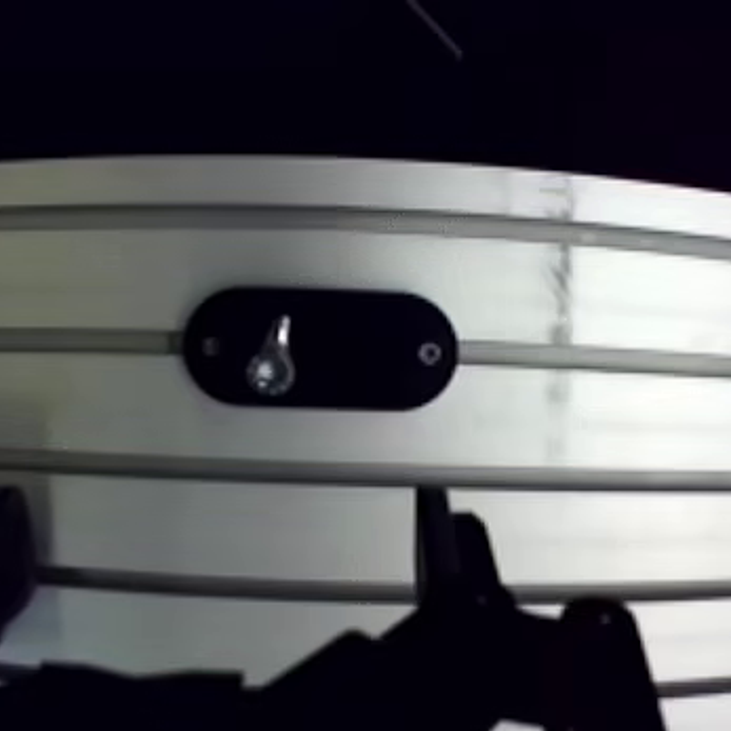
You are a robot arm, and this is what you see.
Longest visible extent of the black oval holder? Tell me briefly.
Judging from the image, the black oval holder is about 10.4 cm long.

The black oval holder less wide than 3 cm?
no

